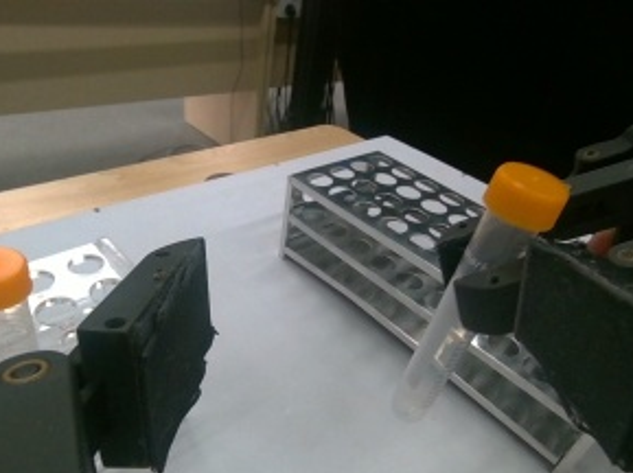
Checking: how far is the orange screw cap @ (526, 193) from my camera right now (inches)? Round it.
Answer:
The orange screw cap @ (526, 193) sits about 5 inches away.
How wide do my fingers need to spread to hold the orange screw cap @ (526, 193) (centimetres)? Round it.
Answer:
I'd estimate 2 centimetres.
